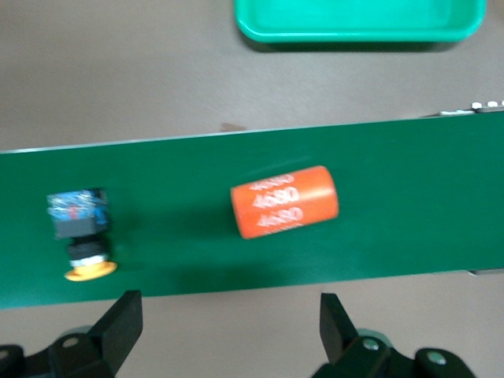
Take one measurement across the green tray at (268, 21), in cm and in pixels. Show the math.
Physical span ≈ 24.7 cm
Edge pixels: (237, 21), (481, 21)
Apparent span = 481 - 237 = 244 px
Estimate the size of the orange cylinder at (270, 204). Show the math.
Physical span ≈ 8.4 cm
Edge pixels: (234, 214), (335, 189)
Apparent span = sqrt((335 - 234)^2 + (214 - 189)^2) = 104 px
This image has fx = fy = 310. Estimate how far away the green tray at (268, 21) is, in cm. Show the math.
Distance from the camera = focal length * physical span / apparent span = 310 * 24.7 / 244 = 31.4 cm
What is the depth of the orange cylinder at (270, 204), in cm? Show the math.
Distance from the camera = focal length * physical span / apparent span = 310 * 8.4 / 104 = 25.0 cm
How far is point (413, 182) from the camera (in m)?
0.28
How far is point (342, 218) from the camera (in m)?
0.28
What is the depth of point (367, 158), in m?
0.28
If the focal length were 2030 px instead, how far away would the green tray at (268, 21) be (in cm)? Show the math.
Distance from the camera = focal length * physical span / apparent span = 2030 * 24.7 / 244 = 205.5 cm
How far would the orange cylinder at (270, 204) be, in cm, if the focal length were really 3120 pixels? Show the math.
Distance from the camera = focal length * physical span / apparent span = 3120 * 8.4 / 104 = 252.0 cm
